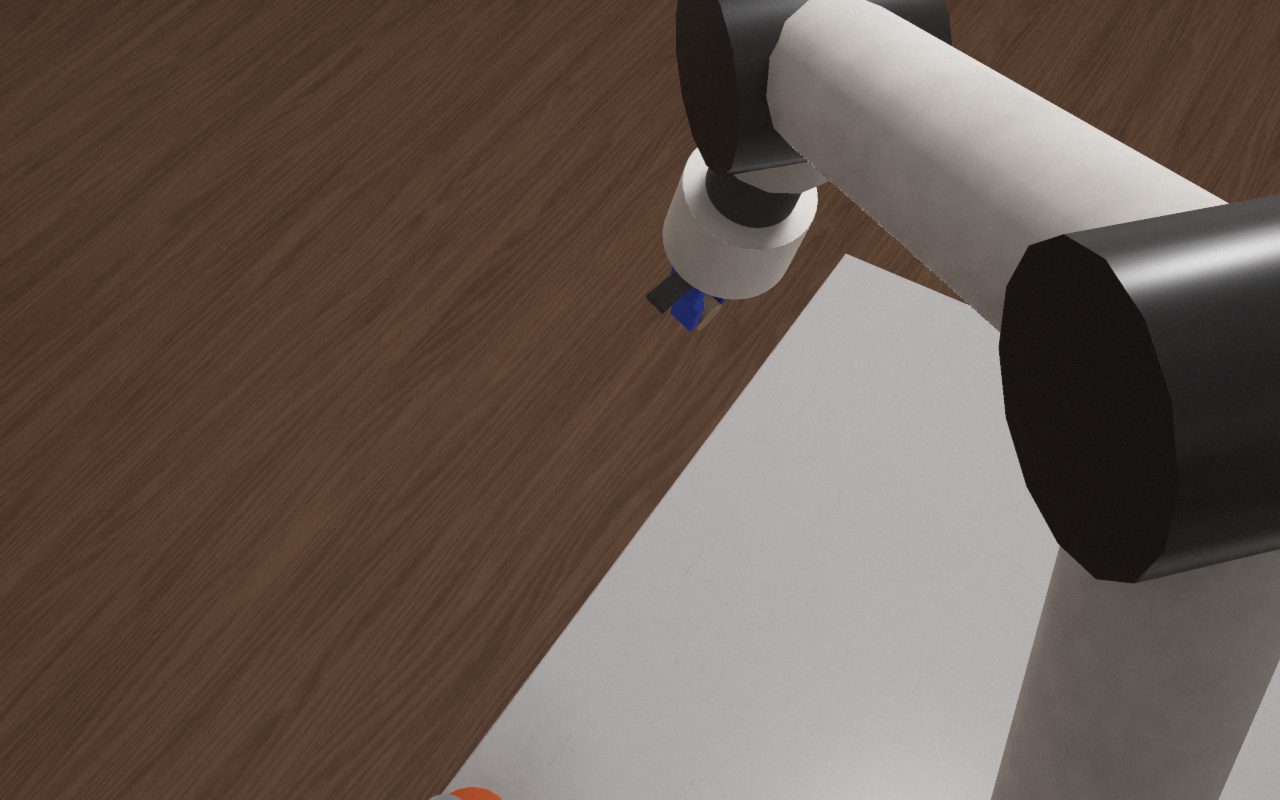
(1) distance camera the point at column 1036, row 45
Use a full sentence.
Solution: In this image, the depth of the point at column 1036, row 45 is roughly 3.11 meters.
(2) Determine whether the point at column 333, row 80 is positioned at a distance of less than 6 meters from the camera.
Solution: yes
(3) How much distance separates the camera from the point at column 74, row 94? Use a full sentence.
Solution: From the viewpoint of this photo, the point at column 74, row 94 is 2.91 meters away.
(4) Q: distance between the point at column 1087, row 692 and the point at column 1036, row 45? Use a full sentence.
Solution: The point at column 1036, row 45 lies at a distance from the point at column 1087, row 692 of about 2.69 meters.
